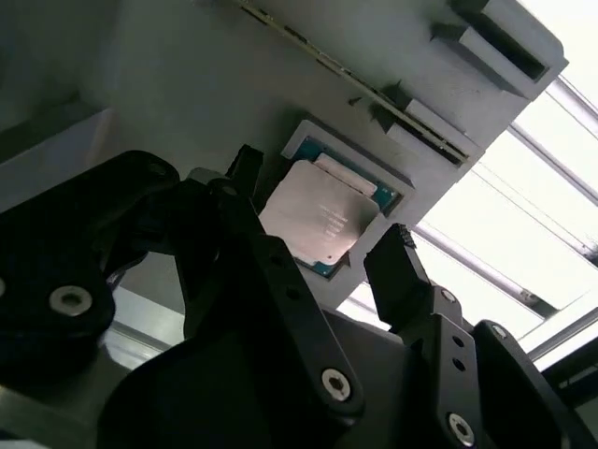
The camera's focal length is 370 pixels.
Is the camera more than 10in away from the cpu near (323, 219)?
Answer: No.
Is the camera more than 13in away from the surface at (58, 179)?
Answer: No.
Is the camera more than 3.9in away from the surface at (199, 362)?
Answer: No.
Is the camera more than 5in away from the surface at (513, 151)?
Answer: Yes.
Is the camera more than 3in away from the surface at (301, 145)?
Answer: Yes.
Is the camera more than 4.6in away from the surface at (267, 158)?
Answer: Yes.
